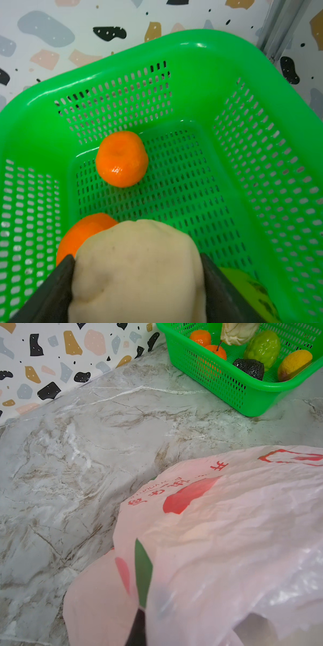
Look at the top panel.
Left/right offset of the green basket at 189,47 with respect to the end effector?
right by 5.1 cm
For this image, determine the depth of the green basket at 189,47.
about 17.9 cm
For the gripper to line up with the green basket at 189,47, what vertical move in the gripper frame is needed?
up by 10.1 cm
